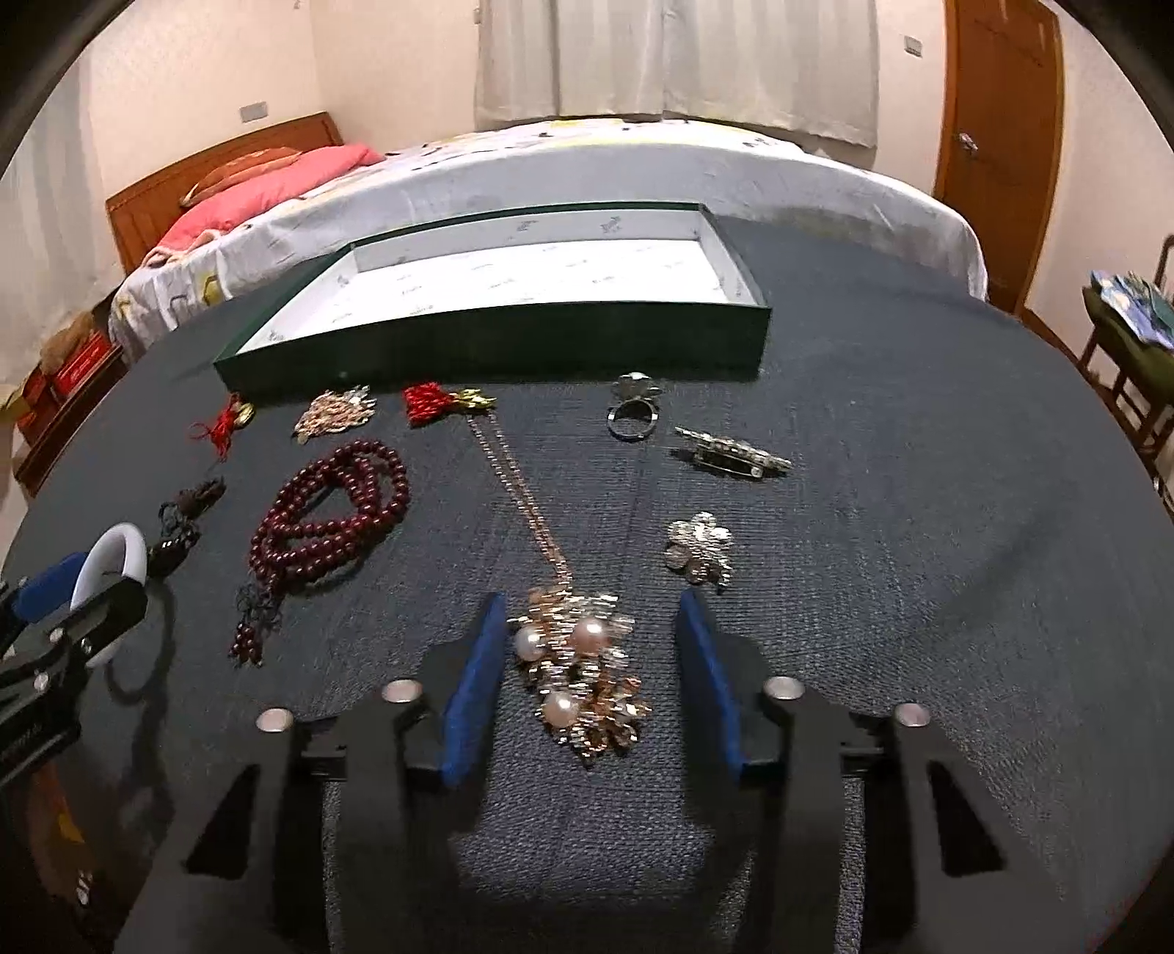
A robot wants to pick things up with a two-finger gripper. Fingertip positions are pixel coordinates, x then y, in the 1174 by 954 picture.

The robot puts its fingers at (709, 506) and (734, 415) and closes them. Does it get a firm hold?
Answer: Yes

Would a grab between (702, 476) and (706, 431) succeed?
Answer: Yes

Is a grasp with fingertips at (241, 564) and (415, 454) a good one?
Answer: Yes

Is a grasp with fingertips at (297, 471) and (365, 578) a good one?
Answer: Yes

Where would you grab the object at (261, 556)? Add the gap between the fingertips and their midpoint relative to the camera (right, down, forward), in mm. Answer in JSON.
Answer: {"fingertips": [[290, 475], [358, 589]], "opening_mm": 82, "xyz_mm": [-108, 12, 152]}

